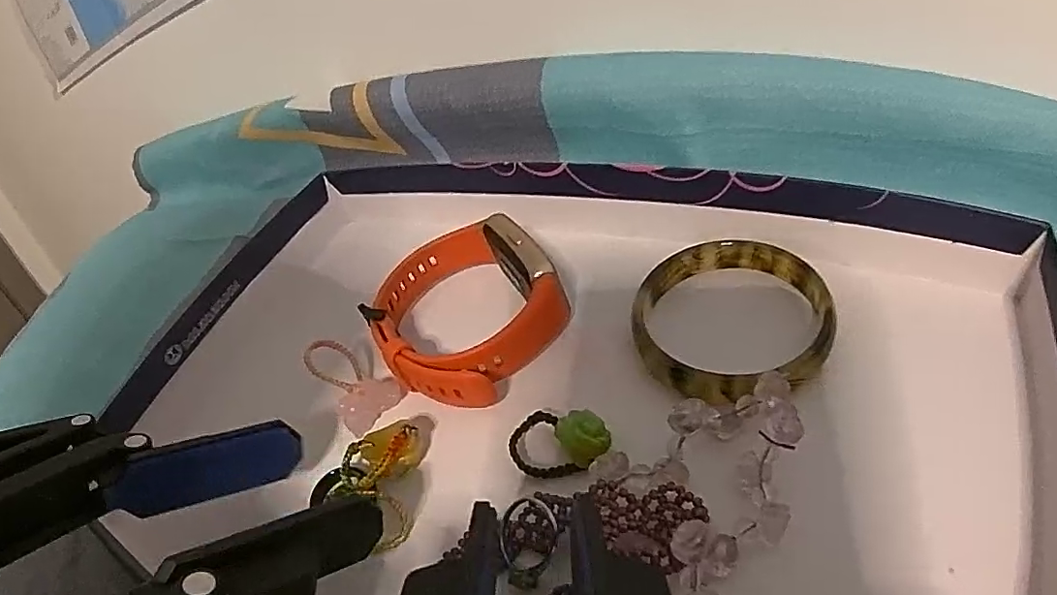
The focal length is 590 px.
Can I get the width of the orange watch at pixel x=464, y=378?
59 millimetres
